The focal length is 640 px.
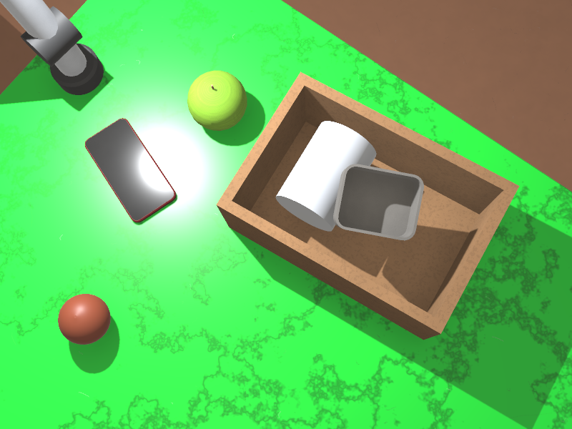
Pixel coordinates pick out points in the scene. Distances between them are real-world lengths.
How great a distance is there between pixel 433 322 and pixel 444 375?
0.450 ft

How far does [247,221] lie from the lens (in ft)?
2.50

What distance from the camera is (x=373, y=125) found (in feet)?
2.61

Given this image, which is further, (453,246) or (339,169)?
(453,246)

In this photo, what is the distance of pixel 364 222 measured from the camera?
0.78 meters

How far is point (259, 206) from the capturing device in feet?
2.91

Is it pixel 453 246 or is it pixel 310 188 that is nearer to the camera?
pixel 310 188

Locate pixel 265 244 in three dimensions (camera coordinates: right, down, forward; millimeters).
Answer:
(-27, 40, 843)

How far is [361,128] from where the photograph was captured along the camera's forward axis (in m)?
0.82

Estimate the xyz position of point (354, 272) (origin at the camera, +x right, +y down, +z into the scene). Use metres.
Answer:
(0.079, 0.067, 0.741)

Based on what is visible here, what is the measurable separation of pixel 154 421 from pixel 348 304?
0.29 meters

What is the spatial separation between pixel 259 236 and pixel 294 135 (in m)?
0.17

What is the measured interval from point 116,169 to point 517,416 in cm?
62.6

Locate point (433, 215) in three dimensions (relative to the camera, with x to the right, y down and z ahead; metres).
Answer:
(0.201, 0.001, 0.873)

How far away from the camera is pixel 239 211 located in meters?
0.77

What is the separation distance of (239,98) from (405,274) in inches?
12.83

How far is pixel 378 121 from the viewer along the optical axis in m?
0.79

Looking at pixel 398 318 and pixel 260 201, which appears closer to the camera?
pixel 398 318

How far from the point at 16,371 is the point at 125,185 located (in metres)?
0.29

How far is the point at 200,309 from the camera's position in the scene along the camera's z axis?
2.815 ft

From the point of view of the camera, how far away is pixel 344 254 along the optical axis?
0.86 meters
